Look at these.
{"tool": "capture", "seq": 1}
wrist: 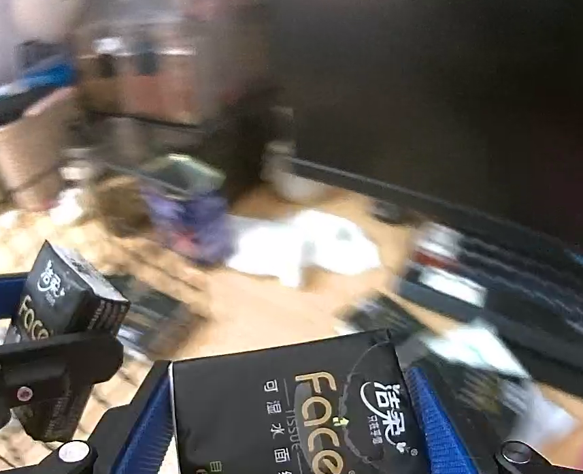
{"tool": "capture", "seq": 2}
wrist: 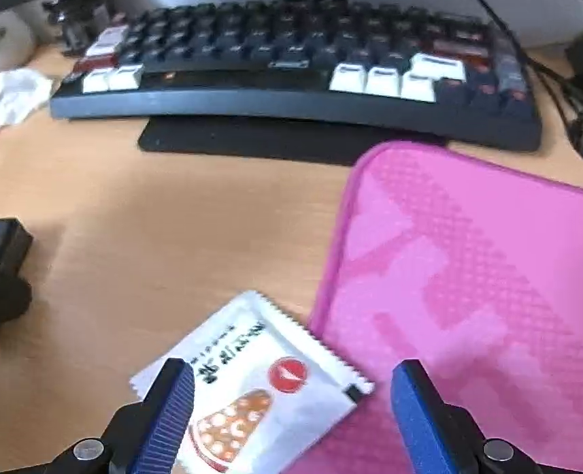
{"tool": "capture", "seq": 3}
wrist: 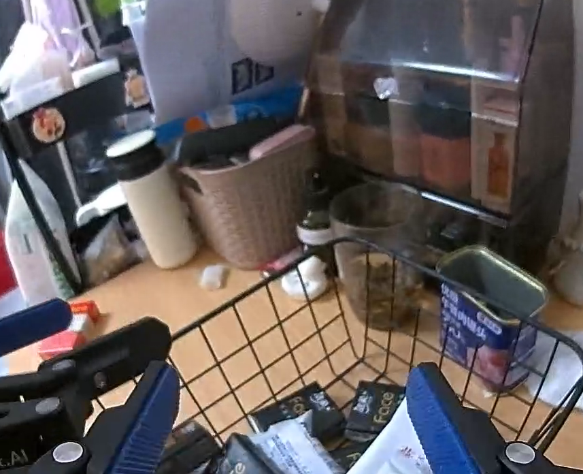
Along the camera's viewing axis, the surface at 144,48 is 37.1 cm out.
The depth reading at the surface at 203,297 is 50.0 cm.
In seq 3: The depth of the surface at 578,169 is 37.2 cm.
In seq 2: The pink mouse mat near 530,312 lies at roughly 14.8 cm from the camera.
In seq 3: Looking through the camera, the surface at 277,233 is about 50.1 cm away.
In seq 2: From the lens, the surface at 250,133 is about 22.8 cm away.
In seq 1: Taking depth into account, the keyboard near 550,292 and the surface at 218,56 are 40.2 cm apart.
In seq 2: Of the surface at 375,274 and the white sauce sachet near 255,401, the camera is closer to the white sauce sachet near 255,401.
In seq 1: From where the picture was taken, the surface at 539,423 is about 23.7 cm away.
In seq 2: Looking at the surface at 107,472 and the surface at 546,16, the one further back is the surface at 546,16.
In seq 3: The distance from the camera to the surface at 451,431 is 7.8 cm.
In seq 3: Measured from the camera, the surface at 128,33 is 49.2 cm away.
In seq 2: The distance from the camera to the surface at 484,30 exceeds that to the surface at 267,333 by 8.4 cm.
